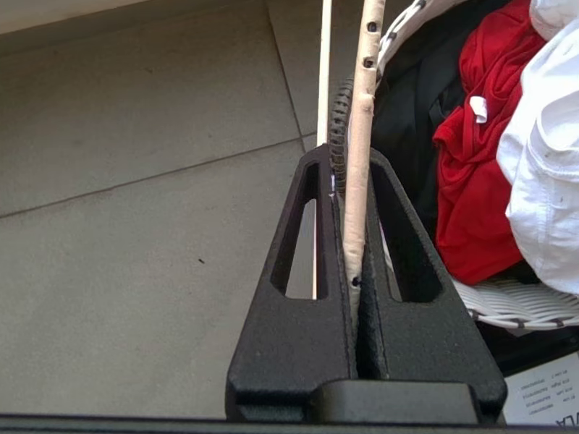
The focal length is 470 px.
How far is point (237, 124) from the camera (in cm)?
81.4
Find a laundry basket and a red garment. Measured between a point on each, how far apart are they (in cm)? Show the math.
Laundry basket: at (509, 304), depth ≈ 48.1 cm
Red garment: at (477, 247), depth ≈ 48.4 cm
Offset in the image plane ≈ 6.8 cm
Depth offset = 48.4 − 48.1 = 0.3 cm
Straight-line distance = √(offset in the image plane² + depth offset²) = √(6.8² + 0.3²) = 6.8 cm
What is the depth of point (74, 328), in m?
0.768
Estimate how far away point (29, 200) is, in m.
0.787
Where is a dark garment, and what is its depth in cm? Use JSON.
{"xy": [419, 92], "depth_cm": 48.6}
